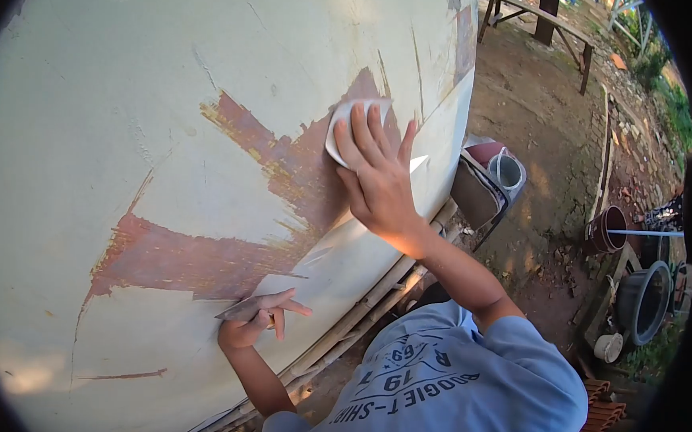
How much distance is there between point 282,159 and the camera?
0.224 meters

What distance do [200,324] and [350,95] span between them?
14.31 inches

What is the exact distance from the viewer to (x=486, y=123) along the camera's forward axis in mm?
1781

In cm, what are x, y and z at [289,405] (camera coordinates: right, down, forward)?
(-11.6, 41.8, 40.4)

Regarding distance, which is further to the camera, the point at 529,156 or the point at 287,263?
the point at 529,156

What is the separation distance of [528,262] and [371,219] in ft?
5.707

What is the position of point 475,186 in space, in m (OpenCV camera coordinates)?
(0.499, -0.111, 0.844)

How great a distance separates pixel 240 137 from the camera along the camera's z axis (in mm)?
172

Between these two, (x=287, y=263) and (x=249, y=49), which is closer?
(x=249, y=49)

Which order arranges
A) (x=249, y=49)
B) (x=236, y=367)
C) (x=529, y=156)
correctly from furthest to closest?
(x=529, y=156)
(x=236, y=367)
(x=249, y=49)

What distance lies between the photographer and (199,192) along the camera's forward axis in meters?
0.174

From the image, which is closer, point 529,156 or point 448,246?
point 448,246

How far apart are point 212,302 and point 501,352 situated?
399 millimetres

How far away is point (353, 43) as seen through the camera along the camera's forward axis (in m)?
0.186

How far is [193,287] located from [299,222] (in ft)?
0.530

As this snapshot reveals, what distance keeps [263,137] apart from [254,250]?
151 millimetres

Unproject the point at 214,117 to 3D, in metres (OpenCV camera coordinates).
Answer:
(-0.092, -0.069, 0.144)

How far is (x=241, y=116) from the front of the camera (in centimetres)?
16.0

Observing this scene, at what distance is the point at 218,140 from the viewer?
15.8 cm

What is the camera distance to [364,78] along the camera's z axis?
22.7 centimetres

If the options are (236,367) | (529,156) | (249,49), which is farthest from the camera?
(529,156)

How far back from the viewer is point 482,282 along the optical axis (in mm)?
330

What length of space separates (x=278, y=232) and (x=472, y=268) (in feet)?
0.949
